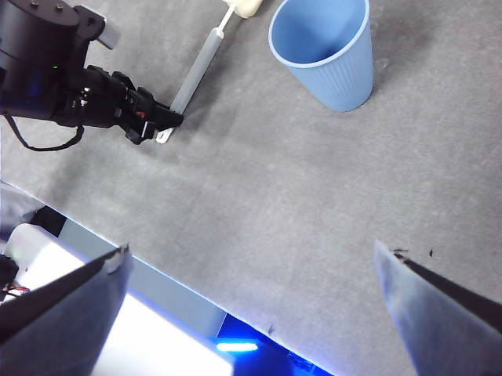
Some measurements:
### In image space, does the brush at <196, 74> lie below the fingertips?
No.

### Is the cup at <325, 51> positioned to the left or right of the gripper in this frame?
Right for the cup at <325, 51>.

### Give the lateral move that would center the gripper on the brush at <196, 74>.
It's 78 millimeters left.

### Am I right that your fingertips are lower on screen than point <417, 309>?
No.

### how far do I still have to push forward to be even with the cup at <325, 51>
272 millimeters more.

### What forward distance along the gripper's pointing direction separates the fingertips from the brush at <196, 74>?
That'd be 369 millimeters.

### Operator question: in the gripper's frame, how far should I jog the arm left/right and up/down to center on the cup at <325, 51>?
The gripper should go 71 millimeters right and 71 millimeters up.

